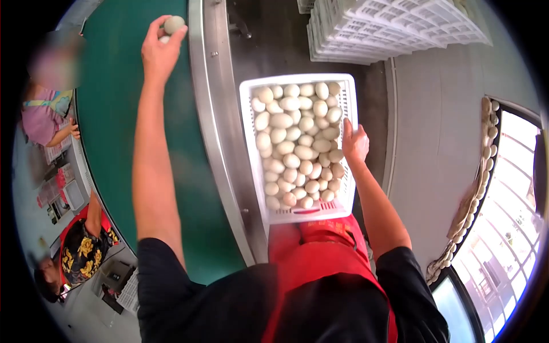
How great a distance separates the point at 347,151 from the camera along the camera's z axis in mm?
462

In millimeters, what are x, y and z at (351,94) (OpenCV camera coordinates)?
(201, -226, 431)

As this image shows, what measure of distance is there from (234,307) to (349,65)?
140.5cm

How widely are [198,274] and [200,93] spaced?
763 mm

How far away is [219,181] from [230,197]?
54mm

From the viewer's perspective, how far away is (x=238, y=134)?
585 mm

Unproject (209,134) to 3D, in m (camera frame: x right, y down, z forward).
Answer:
(-0.165, -0.094, 0.379)

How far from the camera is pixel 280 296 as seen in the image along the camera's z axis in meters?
0.22

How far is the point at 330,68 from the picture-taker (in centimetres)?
103.0

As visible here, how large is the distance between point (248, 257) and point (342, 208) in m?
0.38

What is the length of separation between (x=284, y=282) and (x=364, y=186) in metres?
0.31

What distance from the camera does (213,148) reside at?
391mm

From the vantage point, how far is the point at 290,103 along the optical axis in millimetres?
486

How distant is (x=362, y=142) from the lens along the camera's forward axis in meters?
0.45

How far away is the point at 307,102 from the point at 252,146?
0.684ft

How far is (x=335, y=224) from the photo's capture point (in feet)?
1.95

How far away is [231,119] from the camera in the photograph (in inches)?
22.47

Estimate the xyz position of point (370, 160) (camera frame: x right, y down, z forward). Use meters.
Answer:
(0.799, -0.131, 1.415)
